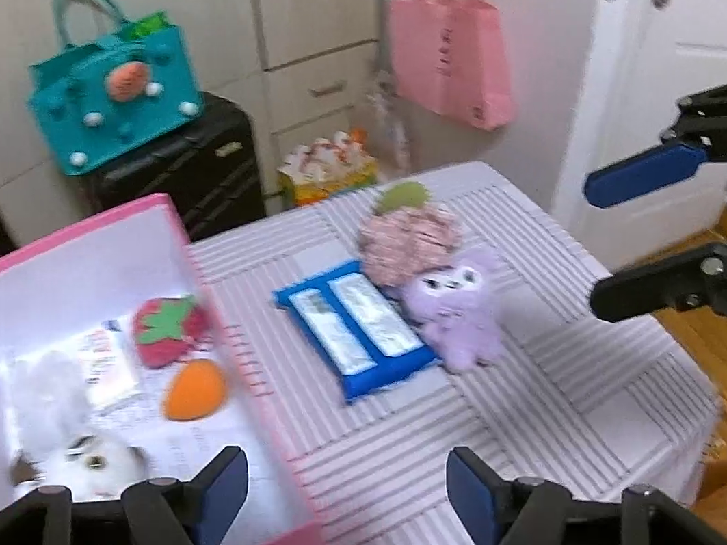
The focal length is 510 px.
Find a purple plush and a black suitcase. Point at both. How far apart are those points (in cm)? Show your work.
Purple plush: pixel (451, 303), depth ≈ 39.6 cm
Black suitcase: pixel (204, 164), depth ≈ 94.4 cm
Gap in the image plane ≈ 47.6 cm
Depth gap = 94.4 − 39.6 = 54.8 cm
Total distance = √(gap in the image plane² + depth gap²) = √(47.6² + 54.8²) = 72.6 cm
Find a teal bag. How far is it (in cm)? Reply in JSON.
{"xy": [105, 96], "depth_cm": 75.4}
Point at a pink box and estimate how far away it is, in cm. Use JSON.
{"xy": [87, 275], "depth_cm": 38.3}
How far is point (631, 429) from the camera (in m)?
0.35
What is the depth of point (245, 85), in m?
1.11
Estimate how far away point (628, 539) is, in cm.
7.1
